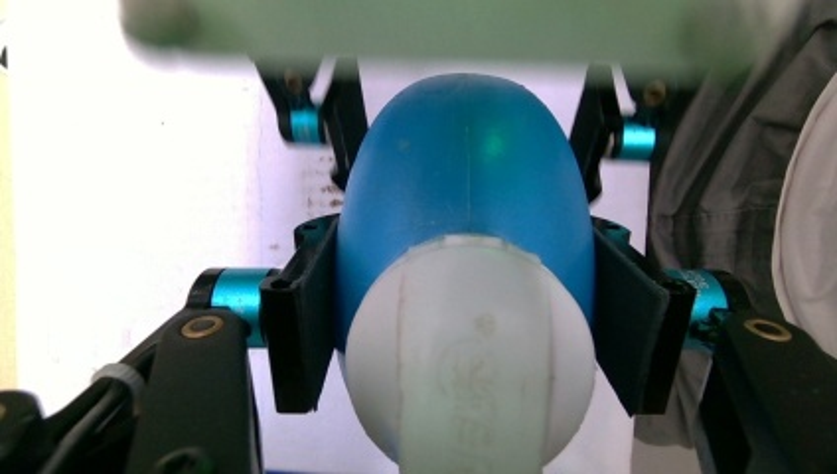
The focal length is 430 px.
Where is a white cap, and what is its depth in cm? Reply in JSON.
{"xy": [472, 356], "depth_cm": 5.8}
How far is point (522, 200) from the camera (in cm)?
8.1
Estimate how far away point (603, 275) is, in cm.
9.2
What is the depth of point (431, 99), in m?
0.091
